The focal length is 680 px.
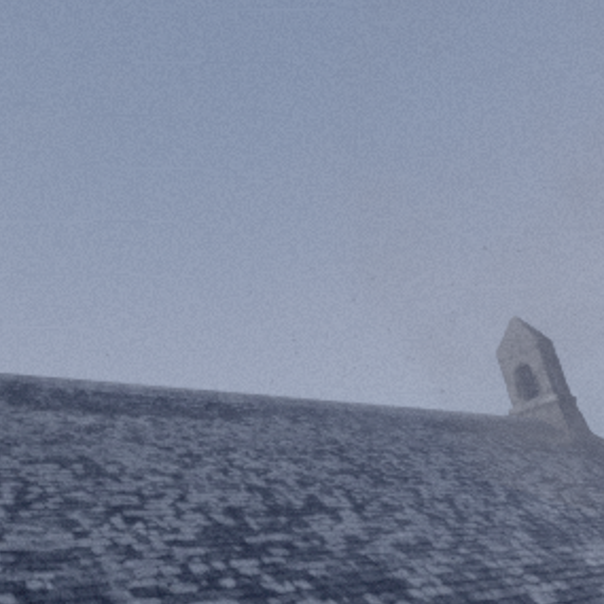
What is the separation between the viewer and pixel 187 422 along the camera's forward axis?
48.3 feet

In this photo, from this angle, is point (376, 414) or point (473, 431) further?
point (473, 431)

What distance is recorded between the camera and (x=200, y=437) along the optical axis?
46.2ft

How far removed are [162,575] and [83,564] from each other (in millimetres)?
1061

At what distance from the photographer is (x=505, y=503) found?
16057mm

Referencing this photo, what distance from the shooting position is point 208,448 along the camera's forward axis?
13.7 metres

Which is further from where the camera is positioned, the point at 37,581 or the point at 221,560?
the point at 221,560

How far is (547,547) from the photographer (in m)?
14.4

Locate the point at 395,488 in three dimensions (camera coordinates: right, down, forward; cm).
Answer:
(185, 400, 1472)

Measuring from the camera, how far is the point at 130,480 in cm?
1118

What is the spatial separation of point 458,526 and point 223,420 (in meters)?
5.42

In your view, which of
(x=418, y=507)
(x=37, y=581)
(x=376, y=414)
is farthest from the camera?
(x=376, y=414)

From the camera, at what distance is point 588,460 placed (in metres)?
22.4

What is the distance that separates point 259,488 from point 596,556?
733 cm

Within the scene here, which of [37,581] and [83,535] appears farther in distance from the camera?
[83,535]

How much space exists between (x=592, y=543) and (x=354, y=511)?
233 inches

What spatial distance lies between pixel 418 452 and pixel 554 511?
10.6 ft

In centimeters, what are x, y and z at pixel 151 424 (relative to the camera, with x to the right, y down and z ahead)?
(-324, 265, 1394)

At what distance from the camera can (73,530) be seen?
910 cm

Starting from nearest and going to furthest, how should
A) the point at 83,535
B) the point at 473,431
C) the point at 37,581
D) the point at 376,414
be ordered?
the point at 37,581 → the point at 83,535 → the point at 376,414 → the point at 473,431

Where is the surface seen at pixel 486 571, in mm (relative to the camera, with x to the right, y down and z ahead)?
(3092, 4736, 12350)

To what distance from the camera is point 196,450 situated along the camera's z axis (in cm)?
1335

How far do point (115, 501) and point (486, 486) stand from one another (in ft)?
31.8
